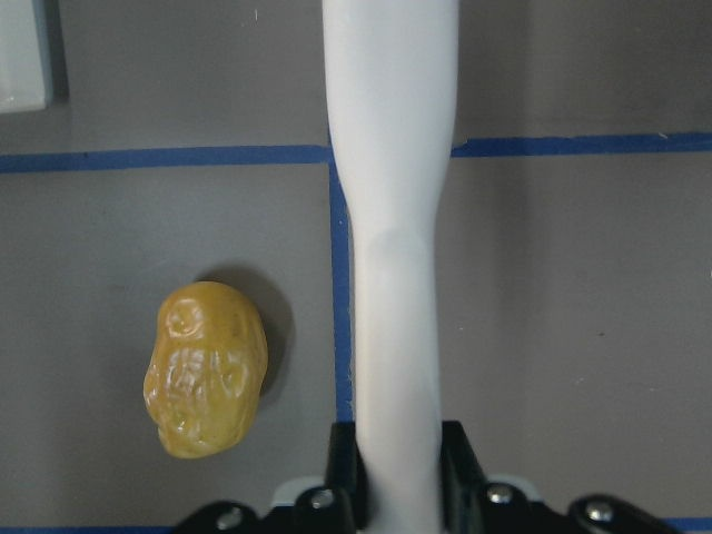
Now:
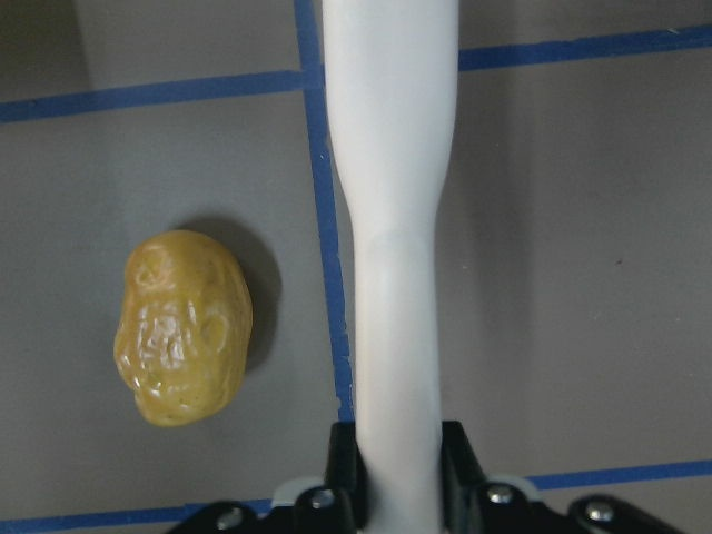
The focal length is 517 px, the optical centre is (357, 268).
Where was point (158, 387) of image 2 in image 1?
[181, 425]
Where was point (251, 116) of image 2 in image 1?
[280, 183]
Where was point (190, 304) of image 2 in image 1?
[216, 353]
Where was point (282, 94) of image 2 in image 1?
[309, 165]
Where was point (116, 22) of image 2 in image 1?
[165, 93]
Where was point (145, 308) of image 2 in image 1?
[175, 354]
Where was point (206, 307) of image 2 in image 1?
[229, 357]
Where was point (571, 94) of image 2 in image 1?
[568, 183]
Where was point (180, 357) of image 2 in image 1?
[203, 400]
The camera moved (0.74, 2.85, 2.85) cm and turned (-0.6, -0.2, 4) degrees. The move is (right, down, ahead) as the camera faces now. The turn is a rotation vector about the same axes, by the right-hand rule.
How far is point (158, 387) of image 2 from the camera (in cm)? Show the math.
Match in image 1: (181, 425)
Lens distortion: small
With the camera's turn undone = (181, 425) rotated by (0.6, 0.2, -4) degrees = (195, 431)
Shift in y = 431 - 387 = 44 px
Pixels from centre = 431 - 268 = 163 px
Depth = (focal length * move down - pixels from centre * move ahead) / shift = (517 * 2.85 - 163 * 2.85) / 44 = (1473.45 - 464.55) / 44 = 1008.9 / 44 = 22.9 cm
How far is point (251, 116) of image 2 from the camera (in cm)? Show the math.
Match in image 1: (280, 183)
Lens distortion: small
With the camera's turn undone = (280, 183) rotated by (0.6, 0.2, -4) degrees = (276, 183)
Shift in y = 183 - 116 = 67 px
Pixels from centre = 183 - 268 = -85 px
Depth = (focal length * move down - pixels from centre * move ahead) / shift = (517 * 2.85 - (-85) * 2.85) / 67 = (1473.45 - (-242.25)) / 67 = 1715.7 / 67 = 25.6 cm
